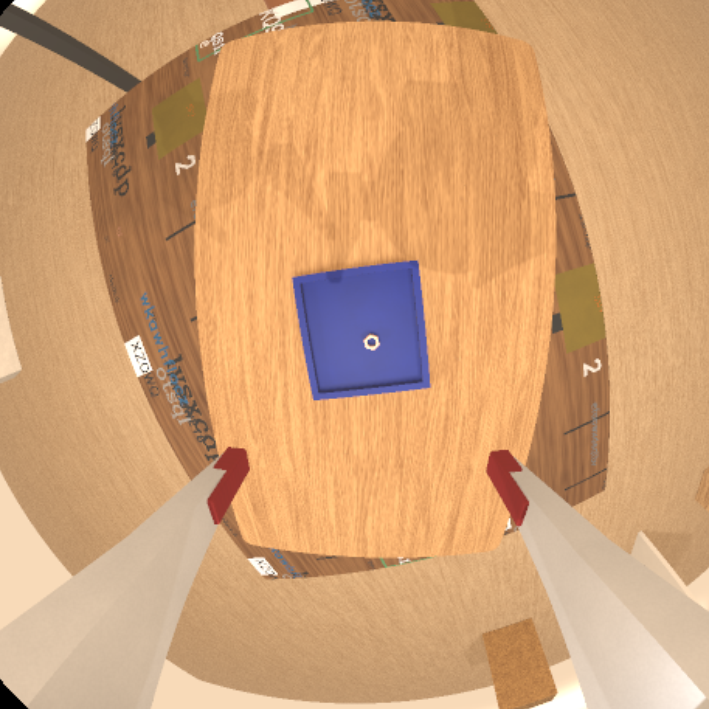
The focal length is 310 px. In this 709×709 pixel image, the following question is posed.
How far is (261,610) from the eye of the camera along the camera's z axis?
4.816ft

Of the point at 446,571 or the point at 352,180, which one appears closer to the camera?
the point at 352,180

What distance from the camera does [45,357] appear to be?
114.3cm

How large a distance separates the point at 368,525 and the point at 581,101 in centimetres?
146.6

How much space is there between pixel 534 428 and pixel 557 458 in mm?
65

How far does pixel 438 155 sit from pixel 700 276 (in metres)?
1.617

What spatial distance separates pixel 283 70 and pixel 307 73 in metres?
0.030

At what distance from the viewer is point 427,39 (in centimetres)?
20.4

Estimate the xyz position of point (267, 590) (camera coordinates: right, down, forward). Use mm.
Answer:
(-518, 1346, 1381)

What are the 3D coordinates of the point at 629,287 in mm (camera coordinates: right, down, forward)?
(1035, -249, 831)

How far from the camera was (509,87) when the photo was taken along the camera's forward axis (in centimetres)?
21.1

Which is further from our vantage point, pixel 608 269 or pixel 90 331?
pixel 90 331

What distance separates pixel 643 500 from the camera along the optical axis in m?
1.069

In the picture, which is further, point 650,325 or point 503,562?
point 503,562

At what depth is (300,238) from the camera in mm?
275

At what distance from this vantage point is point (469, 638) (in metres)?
1.453

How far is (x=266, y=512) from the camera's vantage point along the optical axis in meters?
0.363
